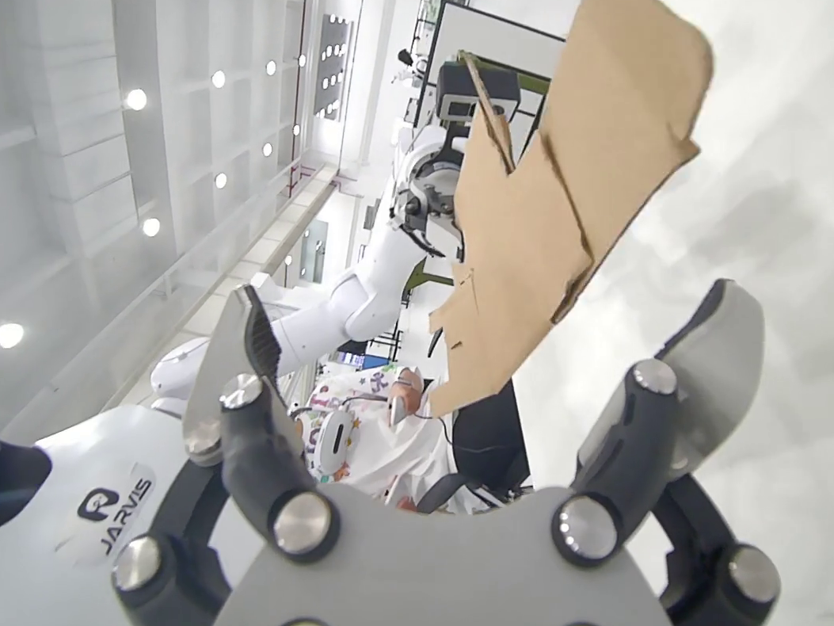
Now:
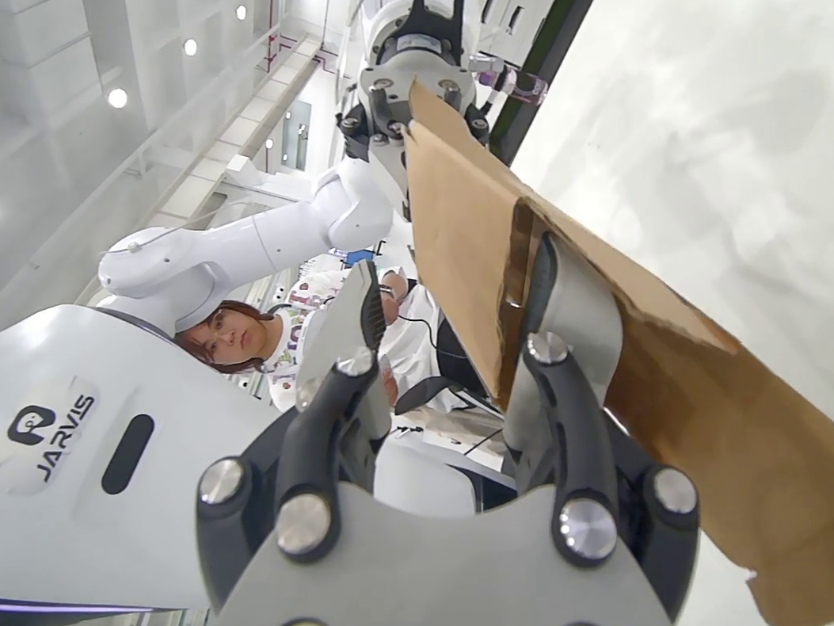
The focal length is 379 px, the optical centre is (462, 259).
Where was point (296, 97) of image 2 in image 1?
[314, 217]
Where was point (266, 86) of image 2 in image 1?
[287, 210]
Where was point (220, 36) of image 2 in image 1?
[248, 169]
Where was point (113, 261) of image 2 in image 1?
[164, 369]
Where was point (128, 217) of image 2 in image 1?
[150, 337]
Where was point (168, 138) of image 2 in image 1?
[194, 260]
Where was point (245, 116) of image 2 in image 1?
[268, 237]
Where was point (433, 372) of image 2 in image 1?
[450, 469]
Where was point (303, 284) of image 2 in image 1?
[324, 387]
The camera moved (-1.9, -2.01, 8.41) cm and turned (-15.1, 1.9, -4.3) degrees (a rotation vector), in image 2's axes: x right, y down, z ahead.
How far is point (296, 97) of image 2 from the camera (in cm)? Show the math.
Match in image 1: (314, 217)
Lens distortion: small
Without the rotation = (314, 217) rotated by (15.1, -1.9, 4.3) degrees = (296, 96)
Shift in y = 96 − 97 = -1 px, too small to triangulate
Depth by eye ≈ 586.5 cm
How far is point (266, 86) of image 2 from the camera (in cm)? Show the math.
Match in image 1: (287, 210)
Lens distortion: small
Without the rotation = (287, 210) rotated by (15.1, -1.9, 4.3) degrees = (265, 85)
Shift in x = 265 − 266 = -1 px, too small to triangulate
Depth by eye ≈ 595.4 cm
